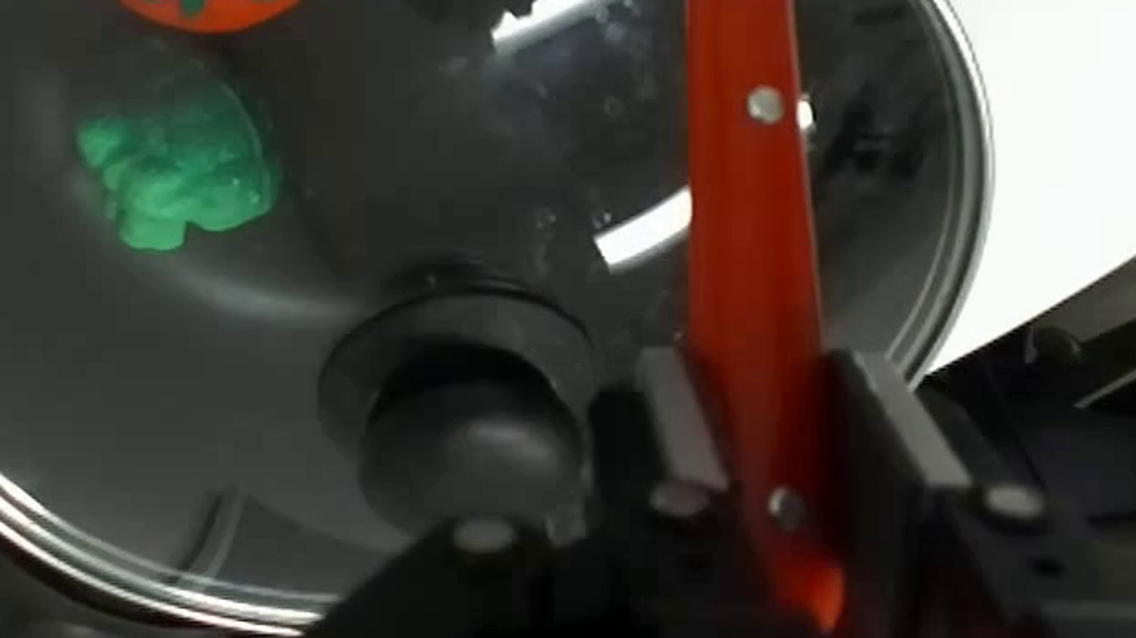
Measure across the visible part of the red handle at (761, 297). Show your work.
Actual span ≈ 1.6 cm
Opposite edges: (689, 304), (818, 293)
Span in pixels = √((818 - 689)² + (304 - 293)²) = 129 px
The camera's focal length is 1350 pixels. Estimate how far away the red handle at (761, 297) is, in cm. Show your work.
Distance from the camera = focal length × actual span / span in pixels = 1350 × 1.6 / 129 = 16.7 cm
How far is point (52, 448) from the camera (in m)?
0.336
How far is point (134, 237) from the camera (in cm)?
36.0
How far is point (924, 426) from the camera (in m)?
0.149
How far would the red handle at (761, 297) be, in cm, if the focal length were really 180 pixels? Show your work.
Distance from the camera = focal length × actual span / span in pixels = 180 × 1.6 / 129 = 2.2 cm
